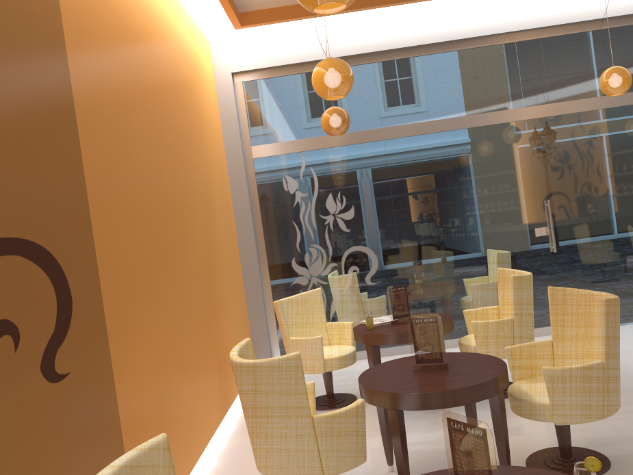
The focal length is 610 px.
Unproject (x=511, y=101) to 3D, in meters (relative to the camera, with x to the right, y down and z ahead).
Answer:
(2.24, -1.56, 6.95)

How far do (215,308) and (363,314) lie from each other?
85.9 inches

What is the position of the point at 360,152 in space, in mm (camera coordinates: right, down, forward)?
(517, -981, 7034)

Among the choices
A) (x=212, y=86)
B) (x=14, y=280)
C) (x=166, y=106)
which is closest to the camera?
(x=14, y=280)

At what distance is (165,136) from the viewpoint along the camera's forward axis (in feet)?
15.1

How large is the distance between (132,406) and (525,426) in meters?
2.74

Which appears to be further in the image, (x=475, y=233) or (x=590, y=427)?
(x=475, y=233)

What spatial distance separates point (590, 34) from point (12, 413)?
22.9 feet

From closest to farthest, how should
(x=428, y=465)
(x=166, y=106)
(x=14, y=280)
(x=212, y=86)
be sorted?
1. (x=14, y=280)
2. (x=428, y=465)
3. (x=166, y=106)
4. (x=212, y=86)

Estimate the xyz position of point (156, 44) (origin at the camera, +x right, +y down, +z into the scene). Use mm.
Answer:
(-1230, -1481, 4678)

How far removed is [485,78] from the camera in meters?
6.95

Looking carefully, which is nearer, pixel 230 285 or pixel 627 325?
pixel 230 285

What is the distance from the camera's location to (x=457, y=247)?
7010mm

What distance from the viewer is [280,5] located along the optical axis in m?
6.48

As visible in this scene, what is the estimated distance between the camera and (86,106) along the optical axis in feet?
10.4

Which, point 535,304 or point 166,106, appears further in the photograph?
point 535,304

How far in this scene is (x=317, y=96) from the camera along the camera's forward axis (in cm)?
704

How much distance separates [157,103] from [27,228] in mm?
2290

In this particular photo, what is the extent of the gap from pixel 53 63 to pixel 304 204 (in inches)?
173

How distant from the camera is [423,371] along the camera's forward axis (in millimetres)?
3593

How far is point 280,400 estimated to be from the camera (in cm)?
303

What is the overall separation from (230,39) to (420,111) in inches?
92.0

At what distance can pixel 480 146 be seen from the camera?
6974 mm
